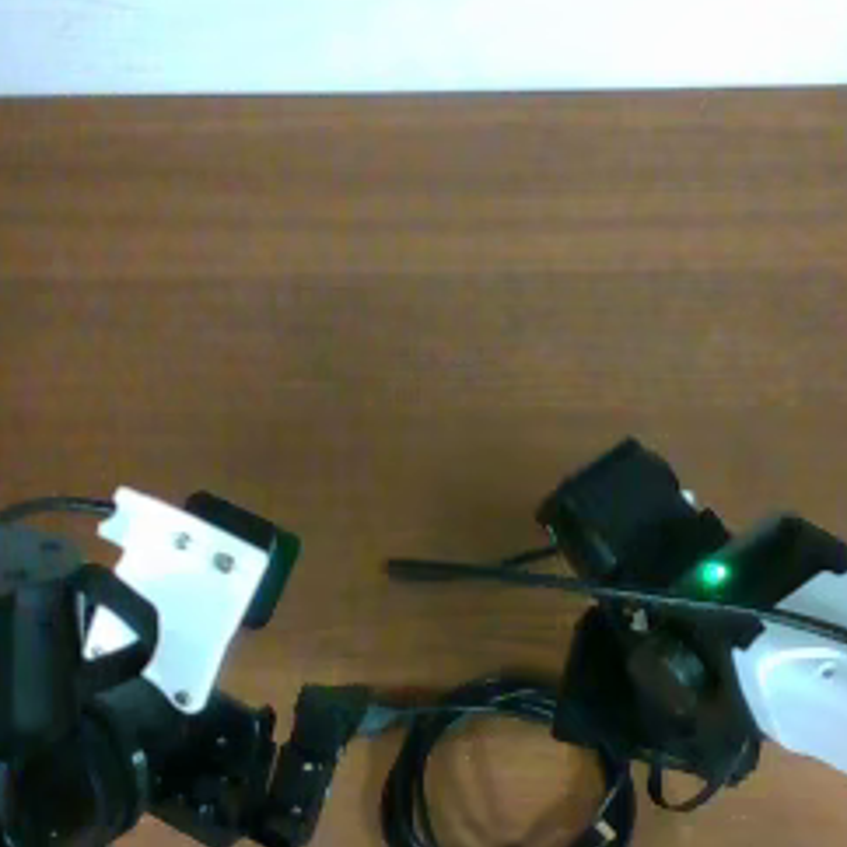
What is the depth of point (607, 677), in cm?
79.2
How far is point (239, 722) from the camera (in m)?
0.594
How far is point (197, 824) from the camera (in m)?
0.617
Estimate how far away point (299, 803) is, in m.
0.619
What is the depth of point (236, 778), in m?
0.602
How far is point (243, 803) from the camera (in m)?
0.607
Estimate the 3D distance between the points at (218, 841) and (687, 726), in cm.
23.6
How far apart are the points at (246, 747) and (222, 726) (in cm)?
1.2
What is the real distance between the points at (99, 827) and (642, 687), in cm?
27.9
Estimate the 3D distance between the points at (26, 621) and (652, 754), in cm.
37.3
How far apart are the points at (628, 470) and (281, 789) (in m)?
0.202
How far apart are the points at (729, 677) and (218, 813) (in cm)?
20.2
